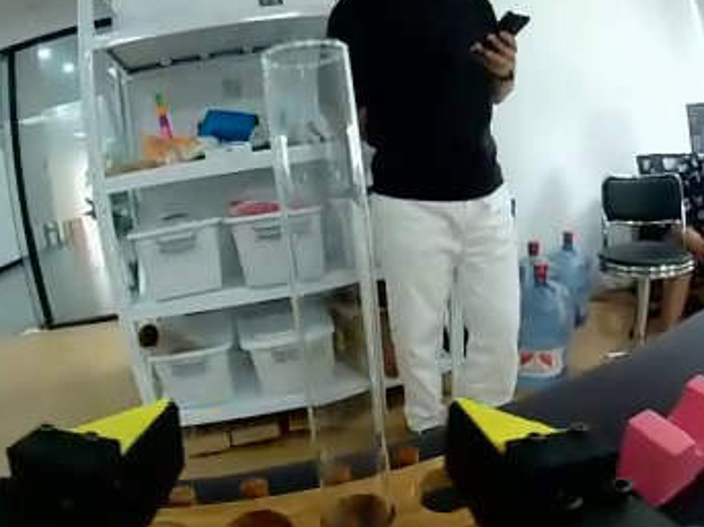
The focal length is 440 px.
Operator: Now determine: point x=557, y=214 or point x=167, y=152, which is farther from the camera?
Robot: point x=557, y=214
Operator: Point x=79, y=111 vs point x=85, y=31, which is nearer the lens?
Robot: point x=85, y=31
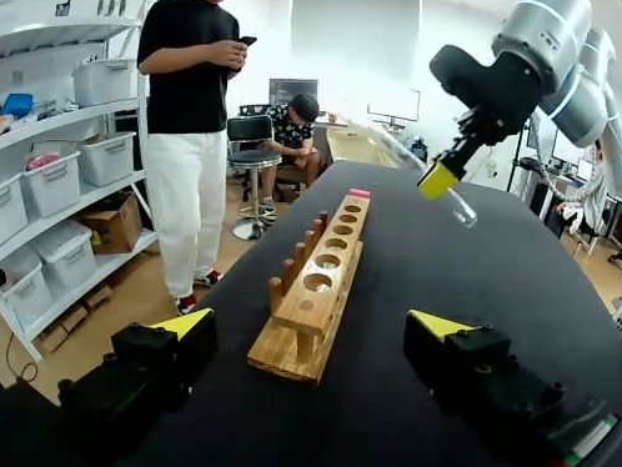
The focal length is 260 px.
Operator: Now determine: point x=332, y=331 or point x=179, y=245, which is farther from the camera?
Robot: point x=179, y=245
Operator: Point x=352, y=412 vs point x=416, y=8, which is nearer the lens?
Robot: point x=352, y=412
